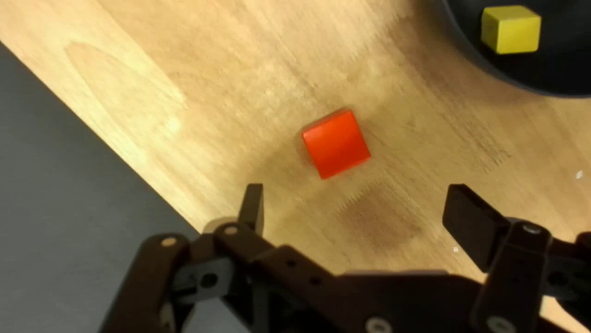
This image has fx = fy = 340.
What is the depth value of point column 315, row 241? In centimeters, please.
27.5 cm

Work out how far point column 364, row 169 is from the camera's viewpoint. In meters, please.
0.260 m

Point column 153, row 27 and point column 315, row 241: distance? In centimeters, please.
19.9 cm

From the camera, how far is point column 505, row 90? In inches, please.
9.6 in

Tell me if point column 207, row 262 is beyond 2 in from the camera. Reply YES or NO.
YES

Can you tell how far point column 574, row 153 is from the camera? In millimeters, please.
254 mm

